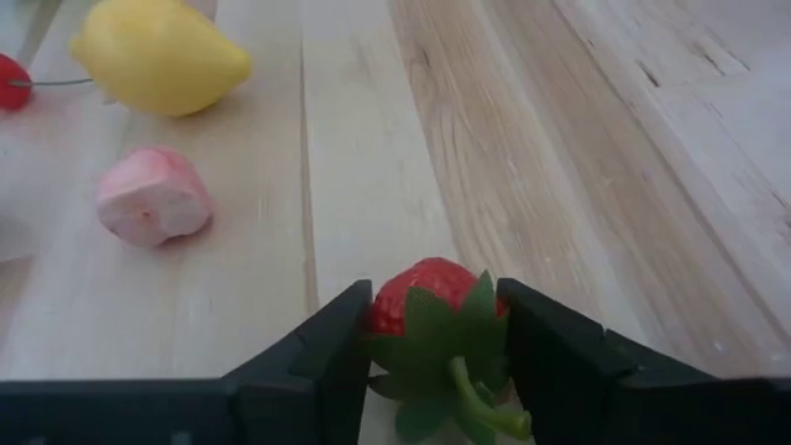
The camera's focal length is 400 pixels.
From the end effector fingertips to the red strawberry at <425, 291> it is 2.5 cm.
